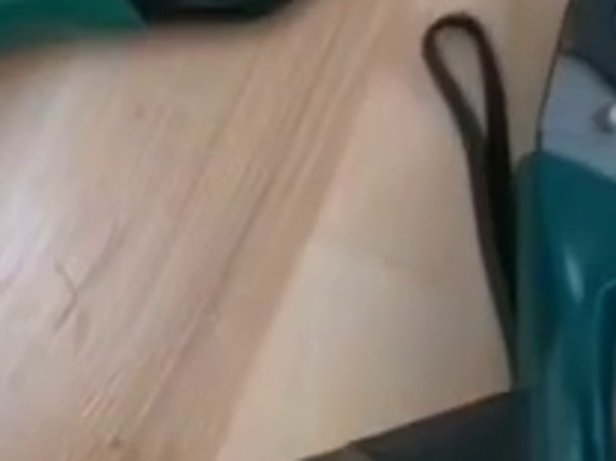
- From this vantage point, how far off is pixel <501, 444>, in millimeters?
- 88 mm
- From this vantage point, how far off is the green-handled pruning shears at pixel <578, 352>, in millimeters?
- 140 mm
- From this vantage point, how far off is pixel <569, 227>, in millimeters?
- 145 mm
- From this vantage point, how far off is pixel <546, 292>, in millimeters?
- 144 mm
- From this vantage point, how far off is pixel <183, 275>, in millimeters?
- 161 mm
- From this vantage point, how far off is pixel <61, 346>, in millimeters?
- 160 mm
